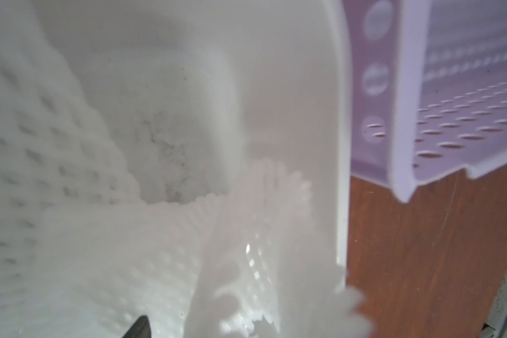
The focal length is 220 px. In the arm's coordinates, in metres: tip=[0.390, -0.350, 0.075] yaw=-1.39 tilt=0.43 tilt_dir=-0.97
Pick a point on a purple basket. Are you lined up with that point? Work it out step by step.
Purple basket: at (451, 49)
Spot straight below the gripper: (193, 256)
Offset right in the image ~ 0.204 m
Offset up in the image ~ 0.123 m
Image right, in the arm's axes = (cos(yaw), sin(yaw)) = (cos(-1.39), sin(-1.39)) = (0.180, -0.984)
Image up, in the arm's axes = (-sin(yaw), cos(yaw)) = (0.984, 0.180)
Move = offset right * image right + offset up * image up = 0.204 * (0.180, -0.984) + 0.123 * (0.984, 0.180) = (0.158, -0.179) m
Goal = tip + move = (0.390, -0.350) + (0.158, -0.179) = (0.548, -0.529) m
Distance to move = sqrt(0.158**2 + (-0.179)**2) = 0.239 m
Lined up (within 0.02 m)? 0.239 >= 0.02, so no
